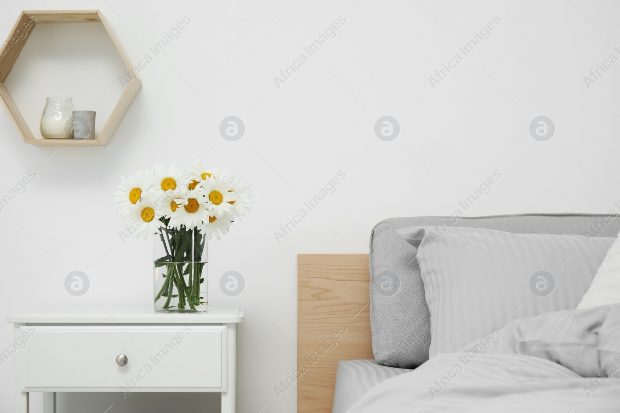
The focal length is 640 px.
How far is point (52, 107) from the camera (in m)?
1.566
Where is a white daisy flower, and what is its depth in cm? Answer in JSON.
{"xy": [241, 196], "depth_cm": 141.5}
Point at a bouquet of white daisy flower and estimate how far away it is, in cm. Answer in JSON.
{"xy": [182, 224], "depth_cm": 137.6}
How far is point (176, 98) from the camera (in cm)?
165.2
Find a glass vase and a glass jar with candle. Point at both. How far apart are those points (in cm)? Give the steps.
Glass vase: at (180, 270), depth ≈ 139.7 cm
Glass jar with candle: at (57, 118), depth ≈ 156.2 cm
Gap across the image ≈ 48.5 cm
Depth gap = 156.2 - 139.7 = 16.5 cm
Distance = √(gap across the image² + depth gap²) = √(48.5² + 16.5²) = 51.2 cm
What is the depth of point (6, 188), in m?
1.629
